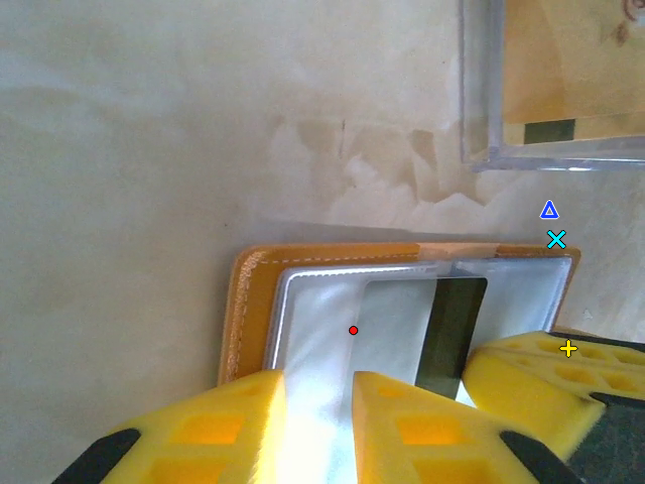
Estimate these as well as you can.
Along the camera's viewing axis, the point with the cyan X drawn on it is 17.5 cm out.
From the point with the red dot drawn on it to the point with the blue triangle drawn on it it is 11.1 cm.
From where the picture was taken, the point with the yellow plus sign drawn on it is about 13.7 cm away.
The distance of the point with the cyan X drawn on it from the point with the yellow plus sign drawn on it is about 5.7 cm.
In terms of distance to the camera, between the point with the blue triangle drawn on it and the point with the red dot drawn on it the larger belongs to the point with the blue triangle drawn on it.
